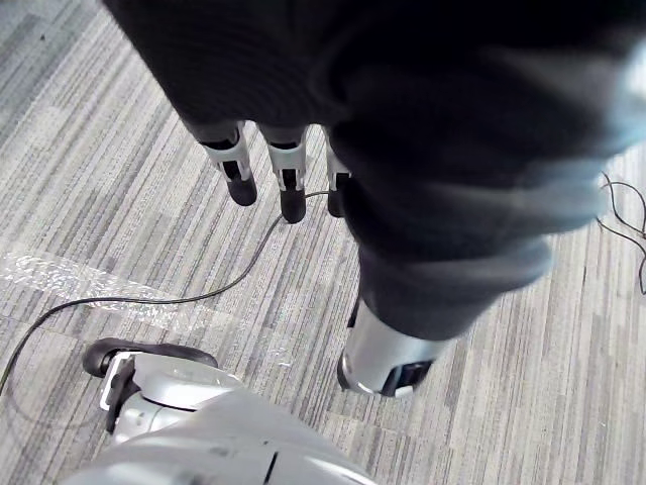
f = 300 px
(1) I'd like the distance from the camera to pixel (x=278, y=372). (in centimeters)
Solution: ~60.7 centimetres
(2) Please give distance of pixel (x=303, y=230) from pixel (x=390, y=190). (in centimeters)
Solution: ~59.1 centimetres
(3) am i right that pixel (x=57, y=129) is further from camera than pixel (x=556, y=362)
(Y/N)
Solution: N
